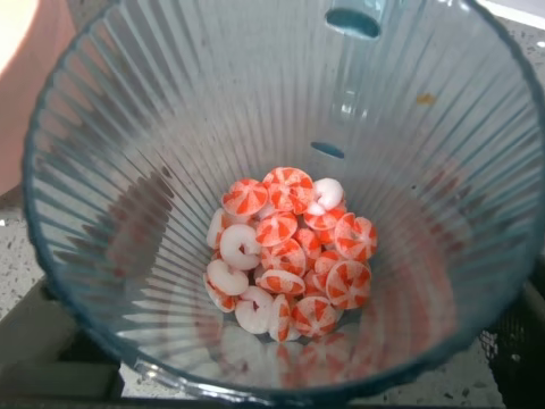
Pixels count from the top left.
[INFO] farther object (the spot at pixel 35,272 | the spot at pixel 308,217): The spot at pixel 35,272.
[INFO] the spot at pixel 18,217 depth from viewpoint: 17 centimetres.
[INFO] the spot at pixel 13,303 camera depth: 16 centimetres.
